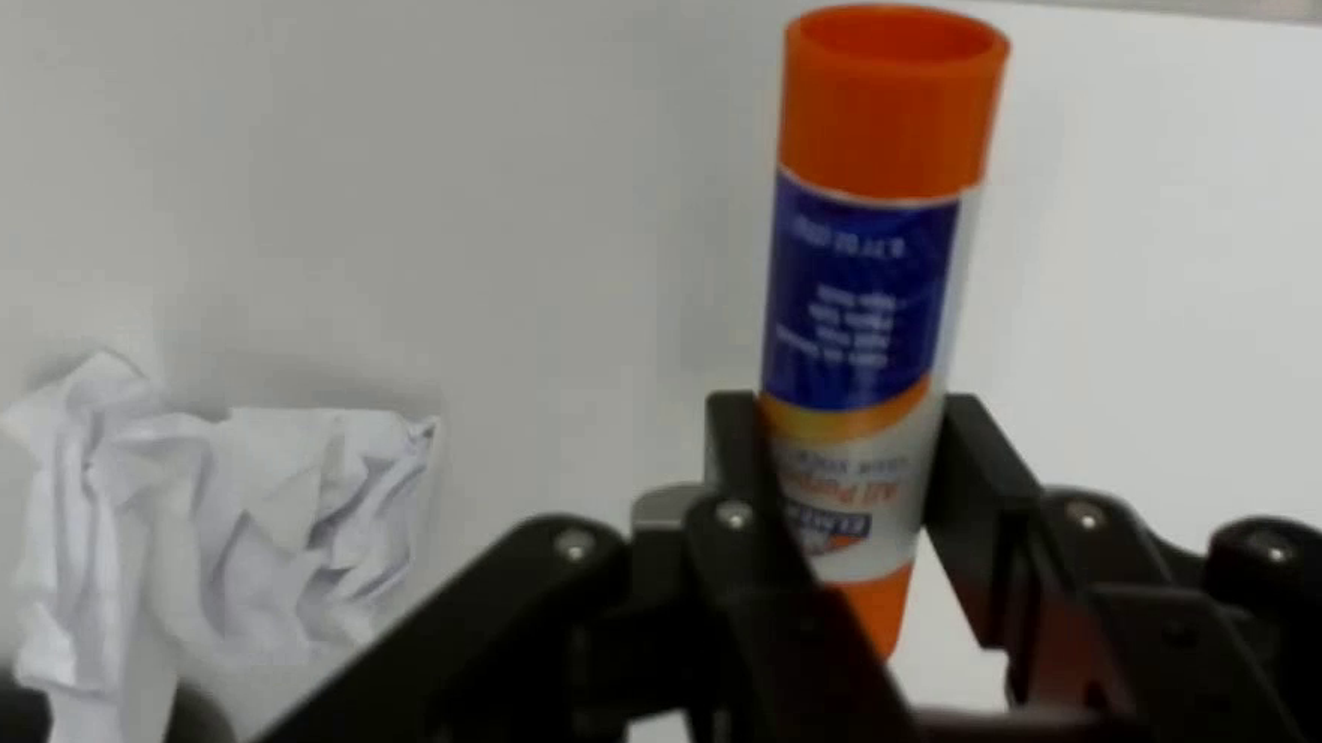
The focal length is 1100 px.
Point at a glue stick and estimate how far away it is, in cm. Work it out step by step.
Location: (867, 318)
Opposite edges: (765, 307), (952, 341)
Size in pixels = √((952 - 765)² + (341 - 307)²) = 190 px
Actual size ≈ 2.5 cm
Depth = focal length × actual size / size in pixels = 1100 × 2.5 / 190 = 14.5 cm
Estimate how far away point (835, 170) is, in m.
0.132
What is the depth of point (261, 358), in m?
0.246
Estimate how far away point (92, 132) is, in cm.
21.6
